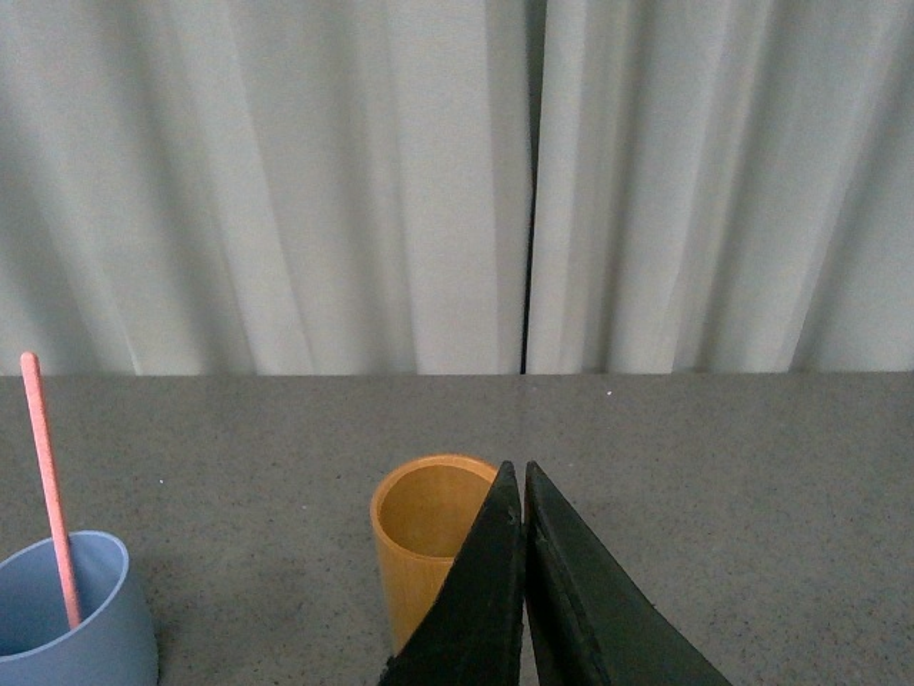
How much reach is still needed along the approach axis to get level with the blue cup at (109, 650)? Approx. 98 mm.
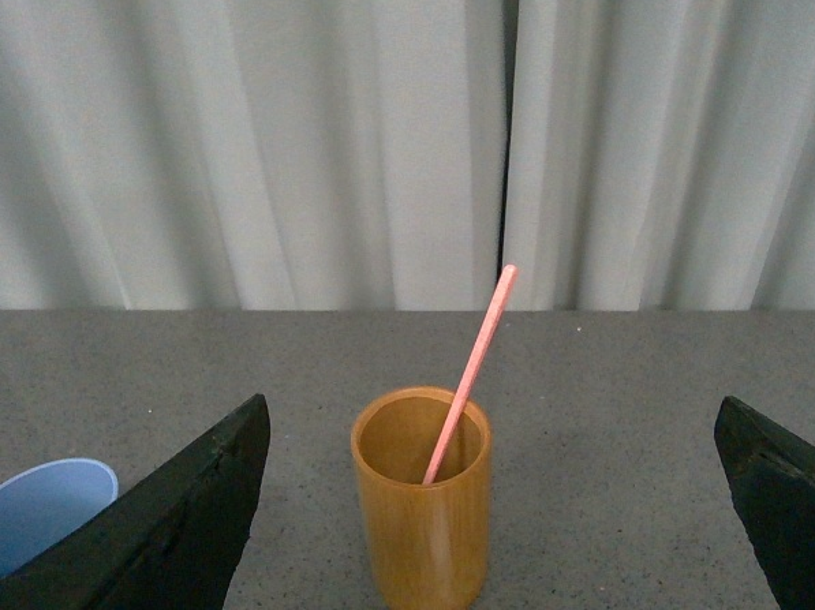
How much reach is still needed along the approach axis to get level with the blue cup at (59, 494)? Approx. 140 mm.
